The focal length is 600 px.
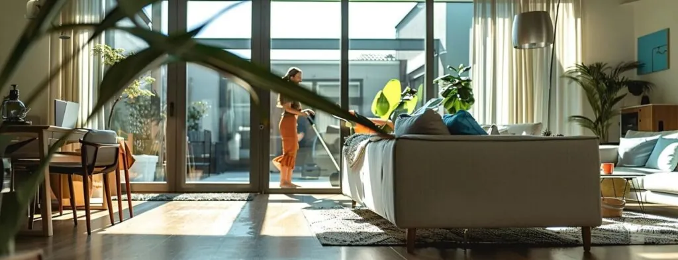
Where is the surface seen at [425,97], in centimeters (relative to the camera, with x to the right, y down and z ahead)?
(97, -37, 666)

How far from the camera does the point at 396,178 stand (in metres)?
2.80

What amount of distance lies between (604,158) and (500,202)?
3.52m

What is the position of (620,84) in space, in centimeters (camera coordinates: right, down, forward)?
(304, -49, 643)

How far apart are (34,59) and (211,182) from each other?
2250 millimetres

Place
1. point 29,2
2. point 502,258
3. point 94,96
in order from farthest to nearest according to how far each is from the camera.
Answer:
1. point 94,96
2. point 29,2
3. point 502,258

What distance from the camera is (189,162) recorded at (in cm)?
652

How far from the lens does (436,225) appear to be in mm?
2814

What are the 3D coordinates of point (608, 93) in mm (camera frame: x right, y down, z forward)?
(2893, -387, 6395)

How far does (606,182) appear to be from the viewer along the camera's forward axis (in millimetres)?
5148

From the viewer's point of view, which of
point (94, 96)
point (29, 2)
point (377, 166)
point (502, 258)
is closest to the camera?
point (502, 258)

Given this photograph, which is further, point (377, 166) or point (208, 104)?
point (208, 104)

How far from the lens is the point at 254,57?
6414 millimetres

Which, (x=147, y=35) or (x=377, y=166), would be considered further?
(x=377, y=166)

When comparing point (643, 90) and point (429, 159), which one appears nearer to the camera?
point (429, 159)

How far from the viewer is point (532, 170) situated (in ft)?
9.43

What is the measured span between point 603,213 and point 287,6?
3.95m

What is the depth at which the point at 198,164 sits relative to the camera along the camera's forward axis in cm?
654

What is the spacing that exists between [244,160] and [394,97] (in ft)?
5.86

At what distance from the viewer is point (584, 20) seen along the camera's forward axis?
660 cm

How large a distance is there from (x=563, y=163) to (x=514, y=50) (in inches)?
154

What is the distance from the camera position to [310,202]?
561 centimetres

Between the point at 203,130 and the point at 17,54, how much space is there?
6304 millimetres
